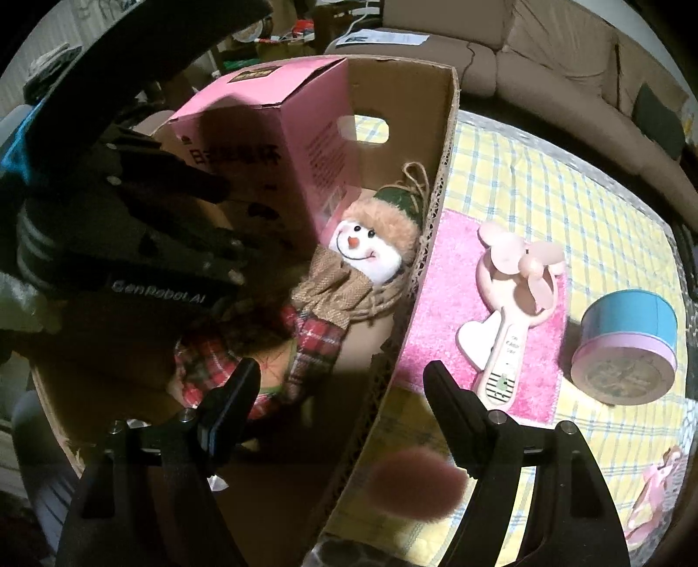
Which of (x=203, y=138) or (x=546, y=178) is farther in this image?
(x=546, y=178)

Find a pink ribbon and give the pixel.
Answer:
(655, 493)

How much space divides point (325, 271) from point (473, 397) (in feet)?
0.424

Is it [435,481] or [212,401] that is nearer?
[212,401]

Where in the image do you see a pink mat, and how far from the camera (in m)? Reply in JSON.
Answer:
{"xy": [454, 284], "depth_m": 0.209}

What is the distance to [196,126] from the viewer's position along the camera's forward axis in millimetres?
129

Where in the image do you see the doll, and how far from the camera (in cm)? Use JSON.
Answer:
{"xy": [367, 253], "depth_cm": 19.6}

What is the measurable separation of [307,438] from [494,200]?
293 millimetres

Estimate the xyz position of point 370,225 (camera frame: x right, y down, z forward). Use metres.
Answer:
(0.021, -0.048, 0.200)

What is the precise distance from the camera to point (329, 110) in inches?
6.02

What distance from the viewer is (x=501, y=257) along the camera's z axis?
183mm

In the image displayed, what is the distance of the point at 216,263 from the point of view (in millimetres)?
89

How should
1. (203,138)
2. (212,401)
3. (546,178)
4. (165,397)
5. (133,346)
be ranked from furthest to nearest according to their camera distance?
(546,178) → (165,397) → (133,346) → (203,138) → (212,401)

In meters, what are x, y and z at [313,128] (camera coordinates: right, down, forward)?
(-0.018, -0.099, 0.144)

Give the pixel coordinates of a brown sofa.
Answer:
(545,57)

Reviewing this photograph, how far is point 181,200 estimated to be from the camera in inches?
6.61

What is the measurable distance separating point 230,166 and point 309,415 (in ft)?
0.599

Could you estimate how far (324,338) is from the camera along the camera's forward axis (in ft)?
0.567

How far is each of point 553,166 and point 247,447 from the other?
0.505 metres

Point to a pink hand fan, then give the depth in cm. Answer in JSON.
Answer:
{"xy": [519, 279], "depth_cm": 18.2}

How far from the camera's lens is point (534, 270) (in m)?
0.169

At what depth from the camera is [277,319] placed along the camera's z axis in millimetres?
190

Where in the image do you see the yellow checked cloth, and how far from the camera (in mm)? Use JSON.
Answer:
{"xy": [545, 188], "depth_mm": 258}
